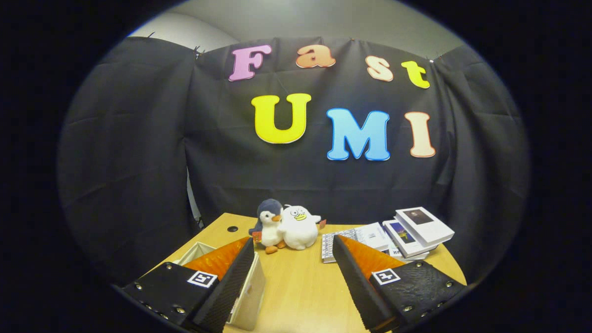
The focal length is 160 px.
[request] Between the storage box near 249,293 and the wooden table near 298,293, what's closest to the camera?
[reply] The storage box.
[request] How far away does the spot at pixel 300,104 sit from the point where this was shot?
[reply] About 813 mm.
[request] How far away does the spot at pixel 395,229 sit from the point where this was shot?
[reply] About 494 mm.
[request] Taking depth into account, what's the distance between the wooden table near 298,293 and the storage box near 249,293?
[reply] About 186 mm.
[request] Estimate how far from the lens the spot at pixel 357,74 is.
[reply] About 743 mm.
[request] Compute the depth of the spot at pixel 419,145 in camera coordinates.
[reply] About 730 mm.
